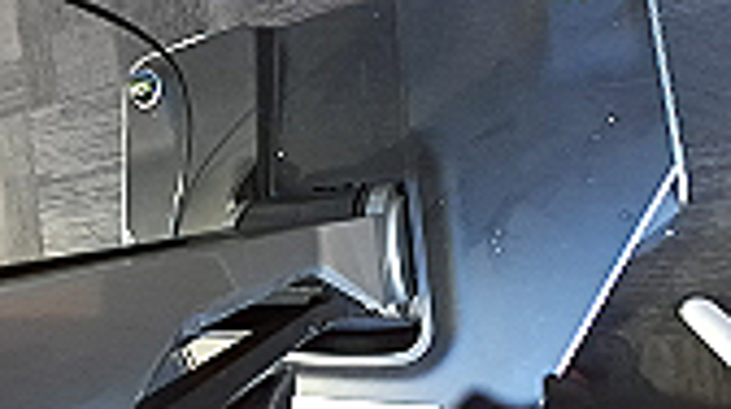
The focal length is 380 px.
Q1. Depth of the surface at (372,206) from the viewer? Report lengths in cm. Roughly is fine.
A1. Approximately 35 cm

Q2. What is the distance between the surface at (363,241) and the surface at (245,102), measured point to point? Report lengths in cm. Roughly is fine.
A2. Approximately 28 cm

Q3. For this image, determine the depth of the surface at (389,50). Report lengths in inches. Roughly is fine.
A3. Approximately 18 in

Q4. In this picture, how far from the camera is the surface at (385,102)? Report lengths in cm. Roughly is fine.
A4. Approximately 45 cm

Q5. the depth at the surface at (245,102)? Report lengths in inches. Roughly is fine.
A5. Approximately 19 in

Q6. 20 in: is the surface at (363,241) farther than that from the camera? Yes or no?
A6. No

